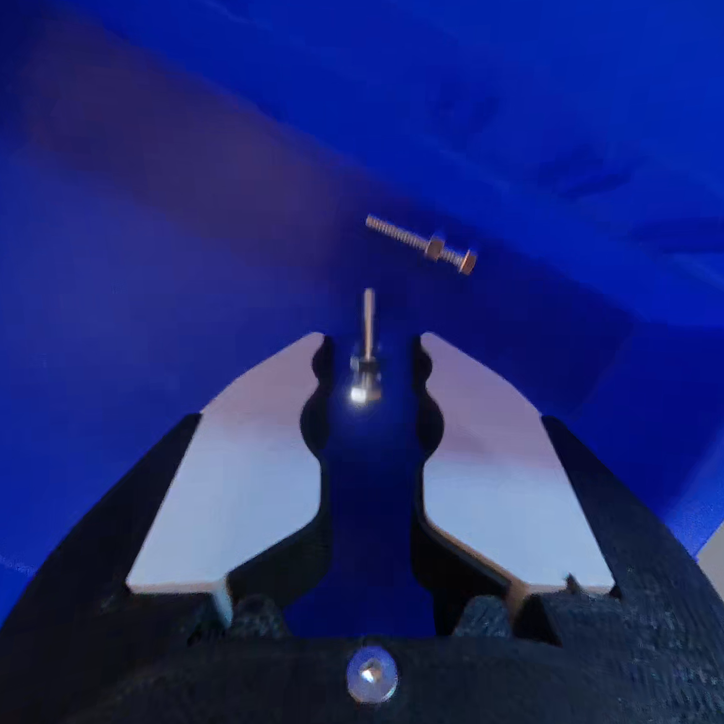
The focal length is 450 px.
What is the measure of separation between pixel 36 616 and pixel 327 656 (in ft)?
0.131

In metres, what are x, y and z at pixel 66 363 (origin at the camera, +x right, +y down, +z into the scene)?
(-0.099, 0.001, 0.153)

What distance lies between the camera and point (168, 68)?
13.1 cm

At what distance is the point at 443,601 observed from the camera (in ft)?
0.242

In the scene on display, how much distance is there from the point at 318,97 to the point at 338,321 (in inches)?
2.54

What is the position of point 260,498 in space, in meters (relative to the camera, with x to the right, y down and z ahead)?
(-0.017, 0.023, 0.076)

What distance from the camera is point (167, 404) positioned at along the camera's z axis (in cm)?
15.6

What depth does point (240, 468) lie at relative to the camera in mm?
81

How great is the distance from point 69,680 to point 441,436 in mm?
69

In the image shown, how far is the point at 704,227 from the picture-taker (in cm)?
7.5

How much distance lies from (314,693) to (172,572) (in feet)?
0.093

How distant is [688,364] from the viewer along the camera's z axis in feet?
0.394

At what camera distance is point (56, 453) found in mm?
162

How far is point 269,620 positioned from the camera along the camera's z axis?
0.189ft

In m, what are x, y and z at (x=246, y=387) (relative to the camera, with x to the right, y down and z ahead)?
(-0.026, 0.006, 0.103)

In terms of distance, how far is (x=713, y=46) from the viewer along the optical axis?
0.148ft
